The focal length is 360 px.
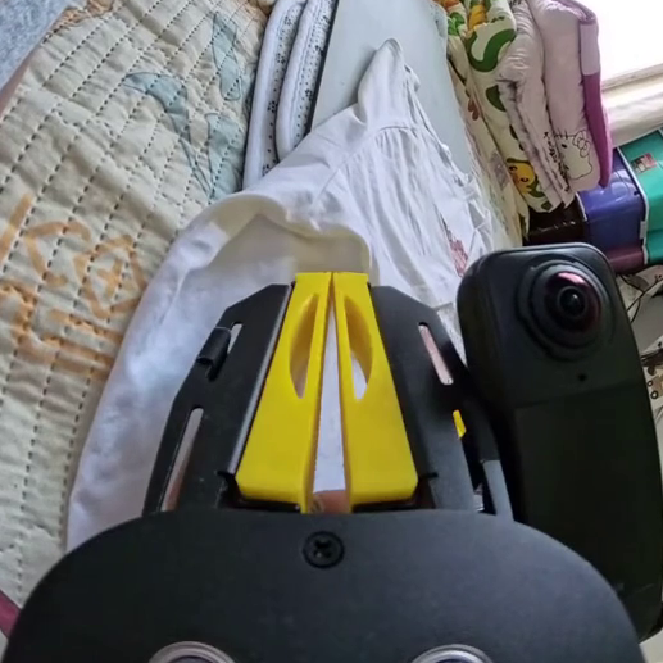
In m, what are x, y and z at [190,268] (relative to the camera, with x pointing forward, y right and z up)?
(0.132, -0.055, 0.023)

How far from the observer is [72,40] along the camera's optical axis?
101mm

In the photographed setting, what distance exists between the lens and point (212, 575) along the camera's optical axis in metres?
0.048

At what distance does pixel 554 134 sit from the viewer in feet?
3.339

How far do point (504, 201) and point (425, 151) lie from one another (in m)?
0.943

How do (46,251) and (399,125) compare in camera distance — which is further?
(399,125)

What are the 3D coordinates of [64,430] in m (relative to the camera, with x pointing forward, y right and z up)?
(0.106, -0.093, -0.039)

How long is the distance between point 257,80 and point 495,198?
92.6 centimetres

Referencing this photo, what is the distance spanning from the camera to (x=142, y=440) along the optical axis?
0.119 metres

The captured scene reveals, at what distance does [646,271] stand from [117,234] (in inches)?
95.99

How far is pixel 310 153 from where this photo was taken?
19.2 centimetres

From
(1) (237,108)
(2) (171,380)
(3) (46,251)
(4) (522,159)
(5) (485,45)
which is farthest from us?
(4) (522,159)

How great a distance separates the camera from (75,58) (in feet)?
0.340

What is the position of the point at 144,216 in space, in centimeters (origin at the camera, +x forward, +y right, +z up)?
(13.2, -7.8, 4.5)

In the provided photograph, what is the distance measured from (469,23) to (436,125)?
81.7cm

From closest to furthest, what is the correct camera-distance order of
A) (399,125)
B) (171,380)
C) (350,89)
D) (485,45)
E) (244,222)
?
1. (171,380)
2. (244,222)
3. (350,89)
4. (399,125)
5. (485,45)

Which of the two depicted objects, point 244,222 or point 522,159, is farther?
point 522,159

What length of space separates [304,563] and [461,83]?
124.7 cm

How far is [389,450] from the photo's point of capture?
0.235 ft

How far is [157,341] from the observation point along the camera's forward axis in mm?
129

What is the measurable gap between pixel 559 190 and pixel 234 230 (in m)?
1.550

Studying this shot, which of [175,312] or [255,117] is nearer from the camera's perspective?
[175,312]

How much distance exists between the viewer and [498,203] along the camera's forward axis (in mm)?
963
